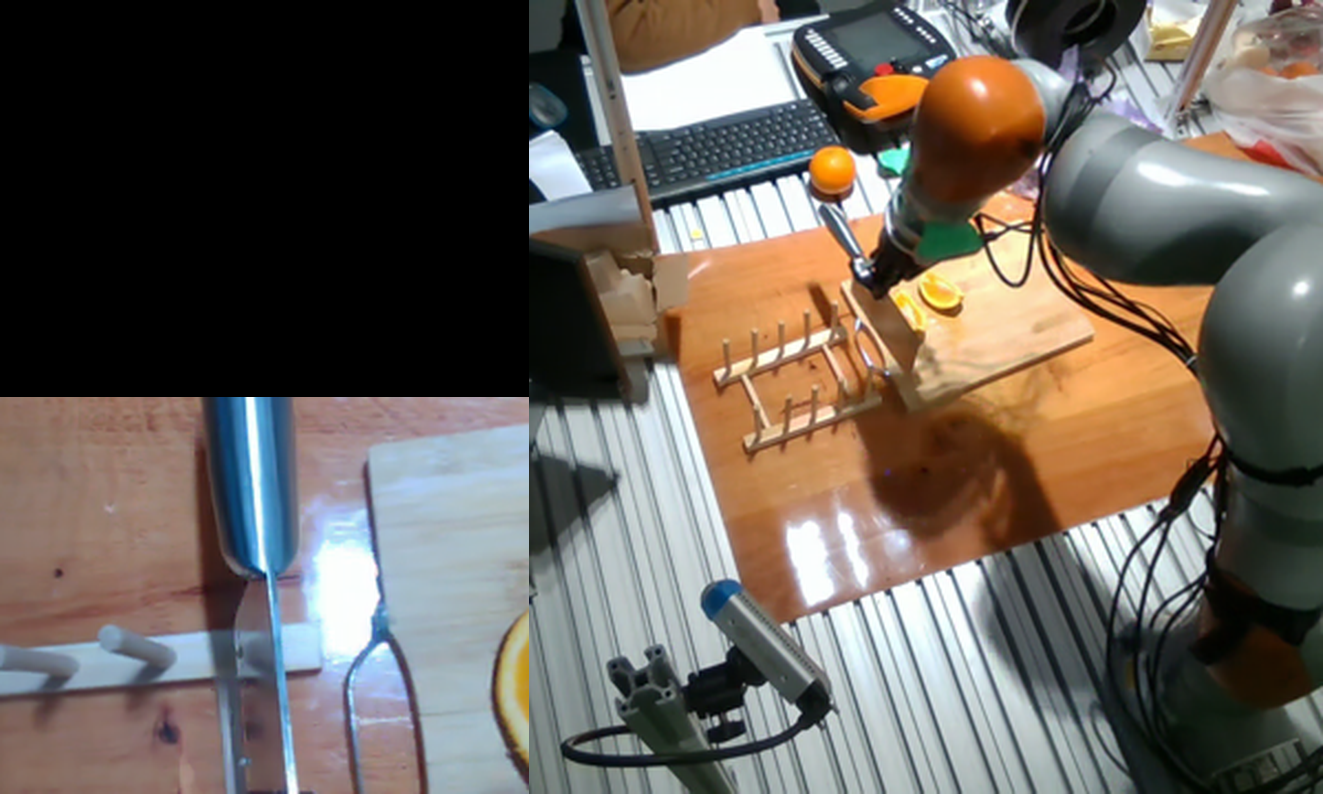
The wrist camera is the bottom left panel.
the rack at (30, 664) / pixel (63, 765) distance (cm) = 8.9
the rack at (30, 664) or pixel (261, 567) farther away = rack at (30, 664)
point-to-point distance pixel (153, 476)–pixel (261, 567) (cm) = 21.7
